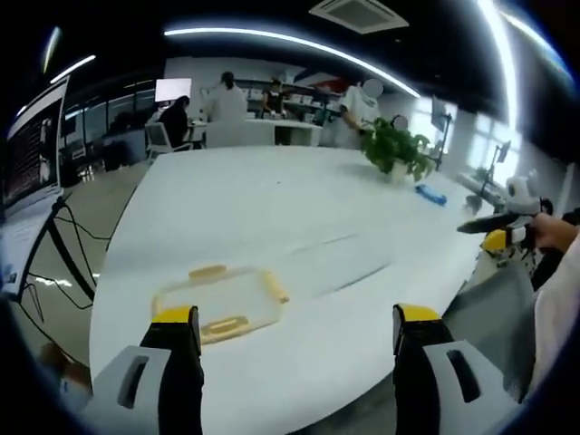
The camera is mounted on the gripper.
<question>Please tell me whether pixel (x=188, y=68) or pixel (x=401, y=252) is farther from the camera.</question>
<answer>Pixel (x=188, y=68)</answer>
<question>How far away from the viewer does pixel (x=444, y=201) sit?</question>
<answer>72.1cm</answer>
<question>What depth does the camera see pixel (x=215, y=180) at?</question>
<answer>60.0cm</answer>
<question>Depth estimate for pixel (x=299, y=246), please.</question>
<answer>38.1cm</answer>
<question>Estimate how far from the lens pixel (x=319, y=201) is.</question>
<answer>55.9cm</answer>
